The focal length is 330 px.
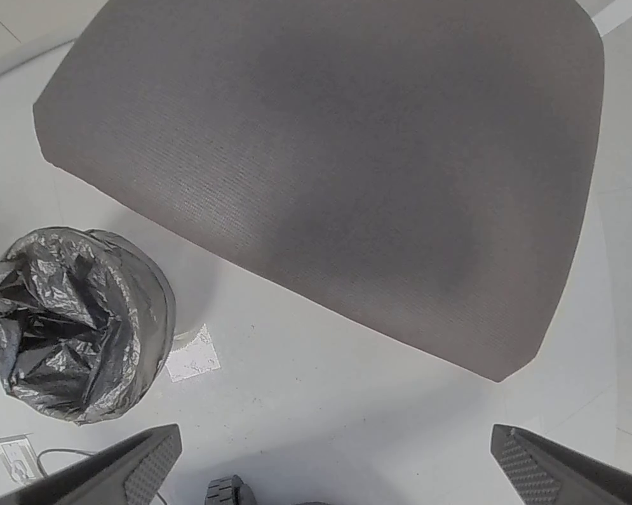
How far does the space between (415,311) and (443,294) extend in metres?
0.019

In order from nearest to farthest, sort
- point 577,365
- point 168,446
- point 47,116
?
1. point 168,446
2. point 47,116
3. point 577,365

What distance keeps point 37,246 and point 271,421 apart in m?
0.503

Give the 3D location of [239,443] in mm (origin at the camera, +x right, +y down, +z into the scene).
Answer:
(-157, 381, 591)

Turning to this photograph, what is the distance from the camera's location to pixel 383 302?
17.5cm

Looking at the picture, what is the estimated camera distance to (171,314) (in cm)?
42.3

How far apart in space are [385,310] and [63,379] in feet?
1.433

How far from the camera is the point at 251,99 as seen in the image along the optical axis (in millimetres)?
165

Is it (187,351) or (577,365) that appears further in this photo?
(577,365)

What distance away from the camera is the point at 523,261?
18.8 centimetres

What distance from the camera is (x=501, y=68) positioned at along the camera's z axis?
0.193 metres

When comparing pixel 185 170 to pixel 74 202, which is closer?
pixel 185 170

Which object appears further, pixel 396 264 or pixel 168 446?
pixel 396 264

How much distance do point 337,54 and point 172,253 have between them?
0.510 meters

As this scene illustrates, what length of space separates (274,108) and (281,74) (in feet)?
0.070

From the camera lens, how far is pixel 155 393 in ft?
1.869

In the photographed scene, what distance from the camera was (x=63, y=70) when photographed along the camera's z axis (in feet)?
0.502

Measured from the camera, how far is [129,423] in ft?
1.830

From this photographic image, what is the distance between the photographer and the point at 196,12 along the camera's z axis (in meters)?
0.164

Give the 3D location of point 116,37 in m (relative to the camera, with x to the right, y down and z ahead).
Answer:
(-0.117, -0.127, 0.157)

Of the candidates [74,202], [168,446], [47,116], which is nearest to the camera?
[168,446]

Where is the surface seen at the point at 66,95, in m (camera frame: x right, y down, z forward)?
(-0.143, -0.091, 0.153)

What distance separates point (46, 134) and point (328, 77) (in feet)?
0.541
